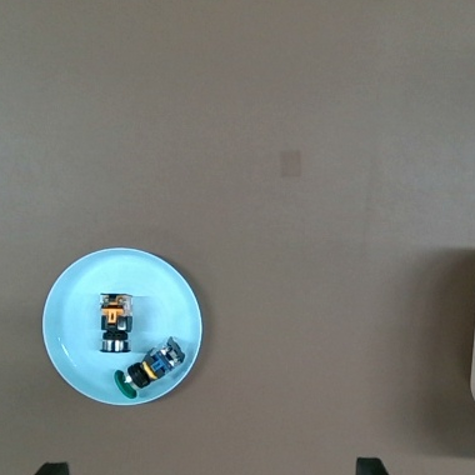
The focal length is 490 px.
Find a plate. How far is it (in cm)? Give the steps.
Position in the image: (73, 320)
Edge pixels: (43, 326), (201, 326)
Span in the image = 201 - 43 = 158 px
True span ~ 18.8 cm
Distance = focal length * true span / span in the image = 490 * 18.8 / 158 = 58.3 cm
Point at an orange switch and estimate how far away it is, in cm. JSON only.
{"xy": [114, 323], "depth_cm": 53.9}
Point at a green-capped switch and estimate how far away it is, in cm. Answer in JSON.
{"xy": [148, 369], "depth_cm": 54.5}
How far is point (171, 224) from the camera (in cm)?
56.7
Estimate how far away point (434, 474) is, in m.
0.594
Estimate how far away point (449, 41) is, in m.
0.545
